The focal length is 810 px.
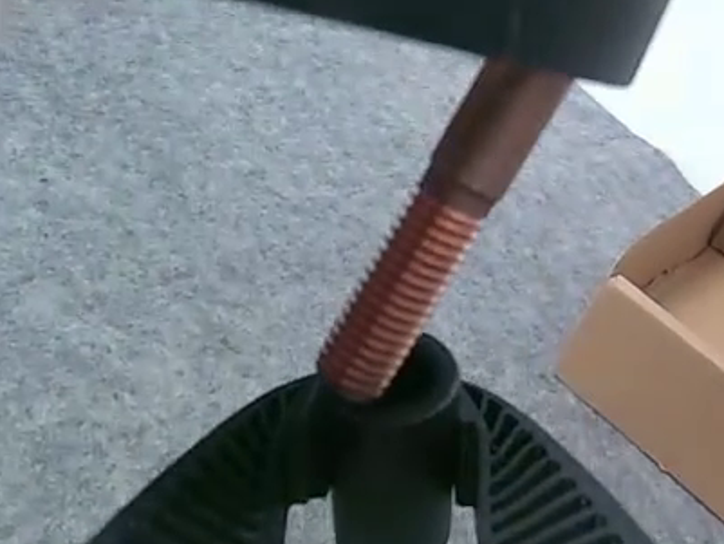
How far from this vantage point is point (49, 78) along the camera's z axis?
0.454 m

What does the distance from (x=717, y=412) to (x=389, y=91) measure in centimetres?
29.6

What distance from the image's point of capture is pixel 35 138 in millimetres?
418

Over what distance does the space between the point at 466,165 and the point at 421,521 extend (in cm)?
6.1

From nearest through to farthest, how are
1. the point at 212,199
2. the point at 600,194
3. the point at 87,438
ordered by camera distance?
1. the point at 87,438
2. the point at 212,199
3. the point at 600,194

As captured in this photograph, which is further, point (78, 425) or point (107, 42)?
point (107, 42)

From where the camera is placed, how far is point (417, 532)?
131 millimetres

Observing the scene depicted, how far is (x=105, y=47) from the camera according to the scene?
0.485 m

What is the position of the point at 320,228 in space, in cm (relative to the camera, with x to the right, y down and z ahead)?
(-2.1, -2.2, 41.9)

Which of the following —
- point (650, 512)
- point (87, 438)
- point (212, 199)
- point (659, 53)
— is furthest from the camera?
point (659, 53)

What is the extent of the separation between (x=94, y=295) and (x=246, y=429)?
26.4 cm

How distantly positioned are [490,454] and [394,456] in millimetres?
14

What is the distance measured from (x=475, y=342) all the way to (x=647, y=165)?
0.773 ft

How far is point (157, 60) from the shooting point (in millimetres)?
490

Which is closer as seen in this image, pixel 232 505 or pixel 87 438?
pixel 232 505

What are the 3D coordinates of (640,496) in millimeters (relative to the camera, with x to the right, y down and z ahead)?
(121, 98, 350)

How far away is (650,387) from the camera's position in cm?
35.0

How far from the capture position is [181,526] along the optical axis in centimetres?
9.4

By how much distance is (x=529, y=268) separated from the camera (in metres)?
0.438

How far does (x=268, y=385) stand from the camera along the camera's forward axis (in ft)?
1.133

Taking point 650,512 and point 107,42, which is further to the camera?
point 107,42

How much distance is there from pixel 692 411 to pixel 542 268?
126 mm

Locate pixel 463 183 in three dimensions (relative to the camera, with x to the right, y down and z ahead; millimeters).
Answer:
(12, -11, 99)
